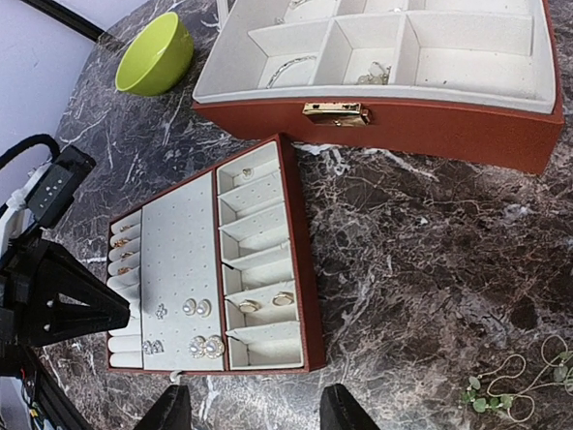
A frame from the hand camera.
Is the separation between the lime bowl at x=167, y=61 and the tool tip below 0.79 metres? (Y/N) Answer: Y.
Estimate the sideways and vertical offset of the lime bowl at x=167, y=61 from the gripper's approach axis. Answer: 0.093 metres to the left and 0.116 metres up.
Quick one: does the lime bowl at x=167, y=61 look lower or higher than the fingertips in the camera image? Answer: Higher.
